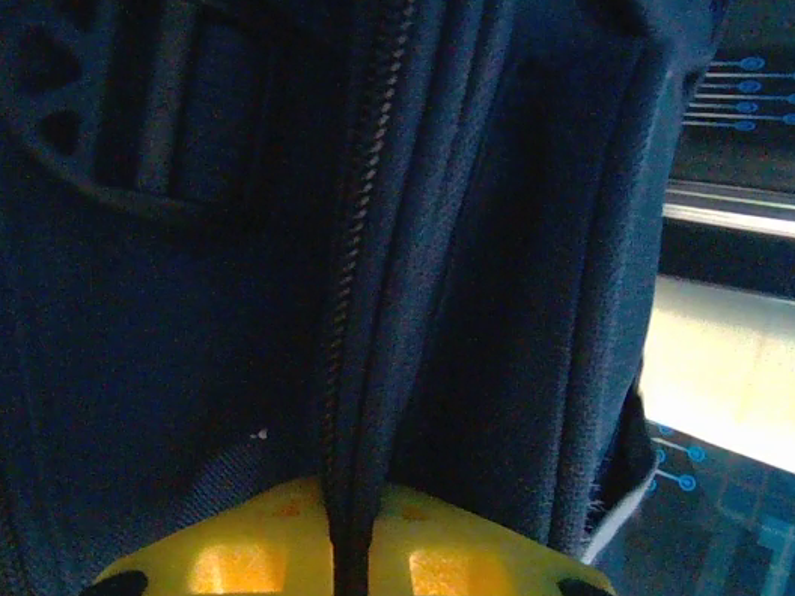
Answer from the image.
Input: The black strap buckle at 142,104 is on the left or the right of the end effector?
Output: Left, no doubt.
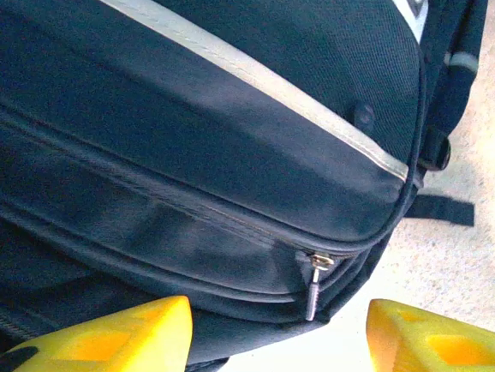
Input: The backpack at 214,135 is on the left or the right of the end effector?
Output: Left, no doubt.
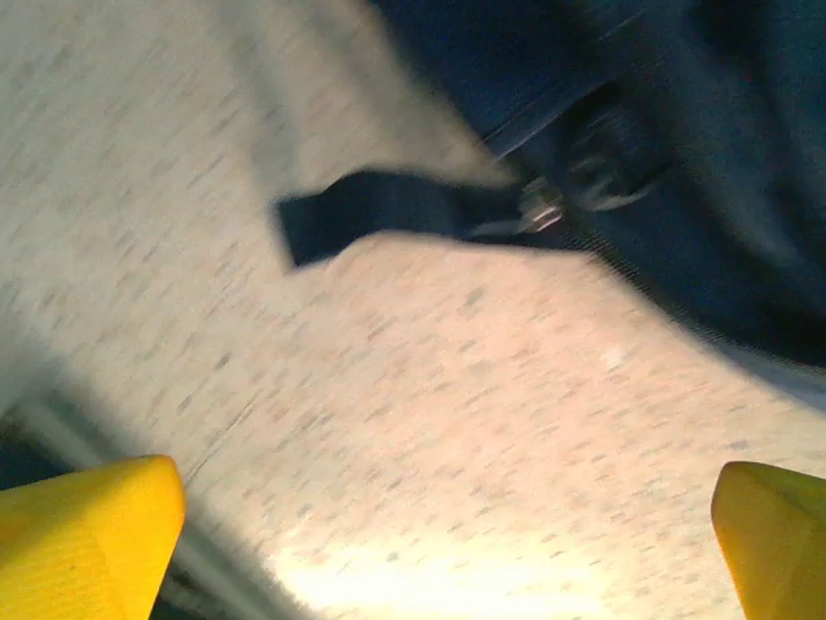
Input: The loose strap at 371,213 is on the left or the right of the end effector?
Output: Left, no doubt.
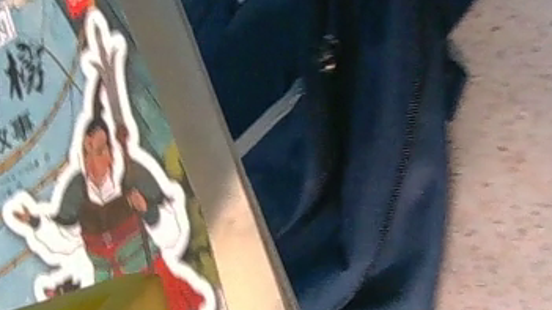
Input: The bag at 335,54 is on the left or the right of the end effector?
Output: Left, no doubt.
